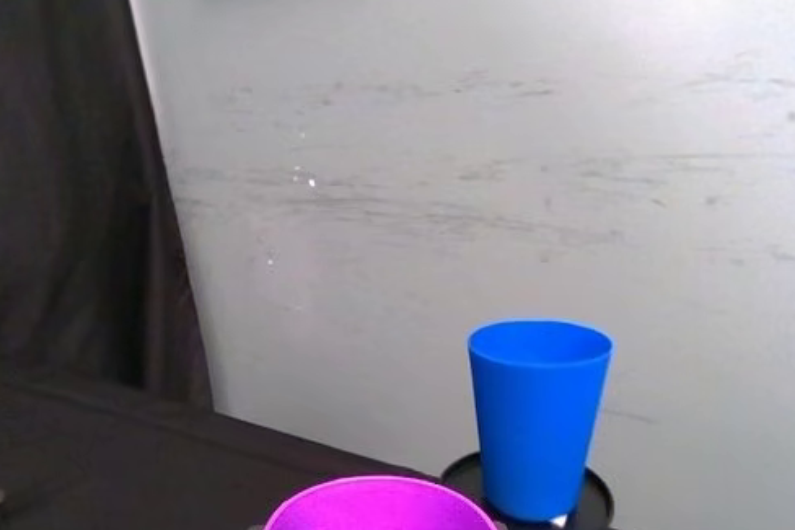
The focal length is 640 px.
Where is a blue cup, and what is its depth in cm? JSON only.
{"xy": [538, 369], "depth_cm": 26.4}
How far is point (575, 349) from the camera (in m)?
0.309
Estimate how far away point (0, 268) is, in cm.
79.3
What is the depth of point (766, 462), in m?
0.614
